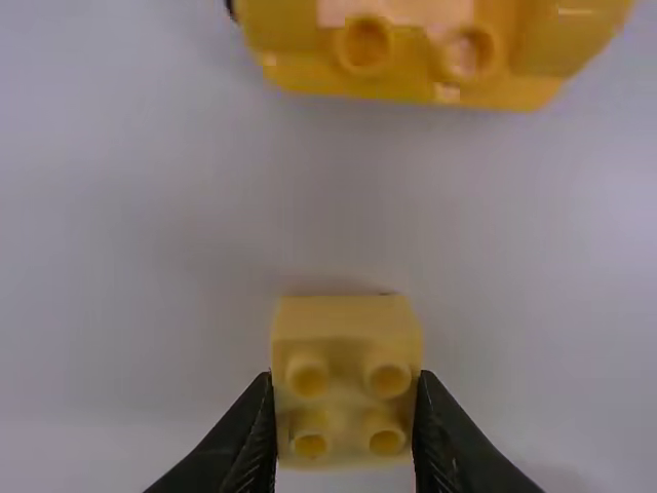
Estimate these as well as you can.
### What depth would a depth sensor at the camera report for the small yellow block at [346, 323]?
roughly 8.5 cm

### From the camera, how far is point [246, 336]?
roughly 10.4 cm

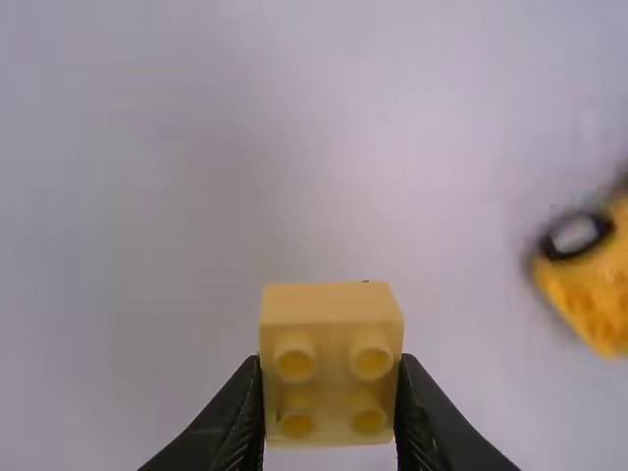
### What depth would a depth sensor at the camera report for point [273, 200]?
roughly 16.0 cm

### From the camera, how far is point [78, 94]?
roughly 14.7 cm

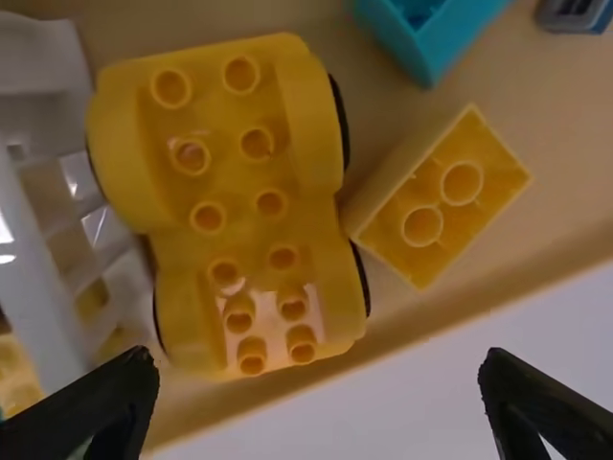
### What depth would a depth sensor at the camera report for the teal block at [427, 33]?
roughly 9.2 cm

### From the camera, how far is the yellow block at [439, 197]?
roughly 10.6 cm

